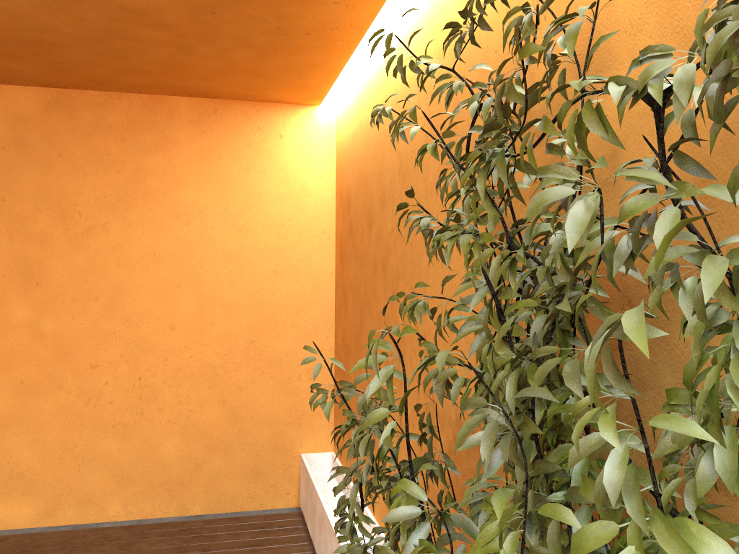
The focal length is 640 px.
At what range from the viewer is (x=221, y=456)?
4.65 m

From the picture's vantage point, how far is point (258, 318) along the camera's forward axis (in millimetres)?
4693

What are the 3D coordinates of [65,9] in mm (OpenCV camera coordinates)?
(-1431, -1258, 3012)

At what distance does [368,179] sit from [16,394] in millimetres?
2807

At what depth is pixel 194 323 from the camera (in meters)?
4.59

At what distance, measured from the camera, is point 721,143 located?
1.12 m

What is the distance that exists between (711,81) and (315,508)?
12.6ft

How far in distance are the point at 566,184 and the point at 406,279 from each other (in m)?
2.12

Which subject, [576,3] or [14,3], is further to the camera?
[14,3]

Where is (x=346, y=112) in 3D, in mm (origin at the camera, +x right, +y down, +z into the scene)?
(-162, -1137, 4432)

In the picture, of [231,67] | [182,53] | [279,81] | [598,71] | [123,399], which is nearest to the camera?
[598,71]

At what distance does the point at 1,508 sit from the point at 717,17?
16.4ft

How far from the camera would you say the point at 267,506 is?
4732 millimetres

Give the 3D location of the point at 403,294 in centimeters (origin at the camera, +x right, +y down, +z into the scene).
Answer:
(10, 5, 186)

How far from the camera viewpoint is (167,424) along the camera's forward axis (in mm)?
4558

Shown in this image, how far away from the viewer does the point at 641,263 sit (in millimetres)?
1323

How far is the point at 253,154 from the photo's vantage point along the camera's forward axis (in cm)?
466

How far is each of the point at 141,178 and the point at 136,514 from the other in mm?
2373

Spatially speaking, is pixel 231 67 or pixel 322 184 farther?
pixel 322 184

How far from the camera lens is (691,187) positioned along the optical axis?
2.63ft

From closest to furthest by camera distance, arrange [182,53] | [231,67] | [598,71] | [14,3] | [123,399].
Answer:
[598,71] < [14,3] < [182,53] < [231,67] < [123,399]

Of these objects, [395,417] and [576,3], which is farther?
[395,417]

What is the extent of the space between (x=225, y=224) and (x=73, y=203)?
3.37 feet
